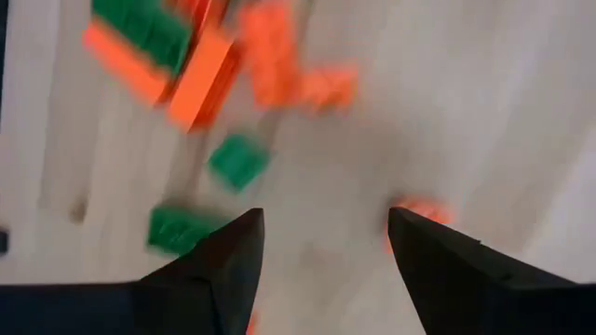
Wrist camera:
Query: Excluding the object nearer the right edge of the view, which one remains, the green square block at column 238, row 161 or the orange block at column 116, row 54?
Result: the orange block
Query: Suppose the green square block at column 238, row 161 is rotated so it points at the orange block at column 116, row 54. Does it then point right or left in the camera's view?
Result: left
Query: If the image is read out row by row starting from the top, is the green square block at column 238, row 161 reached before the green two-by-three block at column 155, row 31?
Result: no
Query: If this photo were flipped vertically, which side would the green two-by-three block at column 155, row 31 be on, left or right?
Result: left
Query: Would turning the camera left swing it toward or away from the green two-by-three block at column 155, row 31?
Result: toward
